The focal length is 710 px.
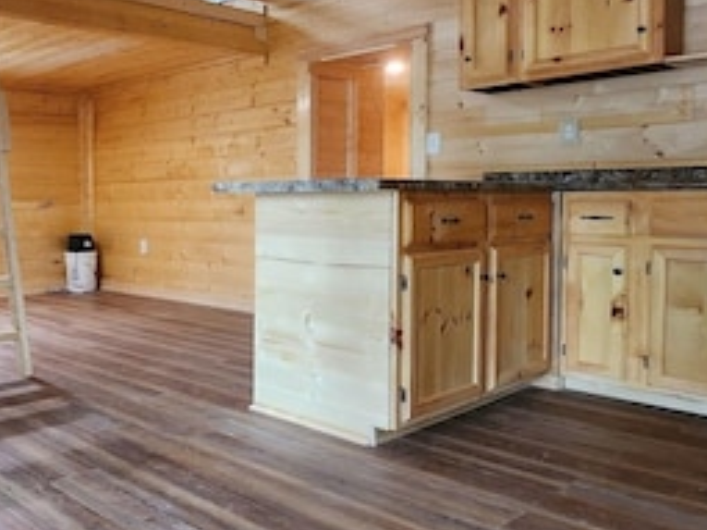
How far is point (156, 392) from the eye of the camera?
311 centimetres

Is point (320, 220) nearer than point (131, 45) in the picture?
Yes

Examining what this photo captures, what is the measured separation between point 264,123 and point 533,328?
267cm

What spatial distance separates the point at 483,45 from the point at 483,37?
43mm

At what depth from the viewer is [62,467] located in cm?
217

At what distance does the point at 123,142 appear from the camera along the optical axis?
637 cm

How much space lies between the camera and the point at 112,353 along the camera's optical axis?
12.5ft

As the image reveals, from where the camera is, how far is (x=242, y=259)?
218 inches

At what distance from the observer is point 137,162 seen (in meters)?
6.28

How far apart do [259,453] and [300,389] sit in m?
0.40

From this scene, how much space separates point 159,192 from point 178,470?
4239 millimetres

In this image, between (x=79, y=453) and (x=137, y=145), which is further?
(x=137, y=145)

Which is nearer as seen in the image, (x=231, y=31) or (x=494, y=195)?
(x=494, y=195)

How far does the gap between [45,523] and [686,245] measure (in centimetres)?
265

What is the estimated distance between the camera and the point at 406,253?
2.59 metres

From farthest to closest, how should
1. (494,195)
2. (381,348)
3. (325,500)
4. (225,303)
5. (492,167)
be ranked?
(225,303) > (492,167) > (494,195) > (381,348) > (325,500)

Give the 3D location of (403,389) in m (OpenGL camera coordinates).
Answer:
(0.13, -0.42, -2.63)

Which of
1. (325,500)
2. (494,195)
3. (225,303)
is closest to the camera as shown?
(325,500)

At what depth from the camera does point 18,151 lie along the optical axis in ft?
19.9

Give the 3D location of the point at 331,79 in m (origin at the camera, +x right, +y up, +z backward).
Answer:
(-0.19, 1.34, -5.21)

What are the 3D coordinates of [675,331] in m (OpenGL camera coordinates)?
(1.19, -0.25, -3.35)

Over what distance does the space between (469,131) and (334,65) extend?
1.32 meters

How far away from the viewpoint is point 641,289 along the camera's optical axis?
3409 mm
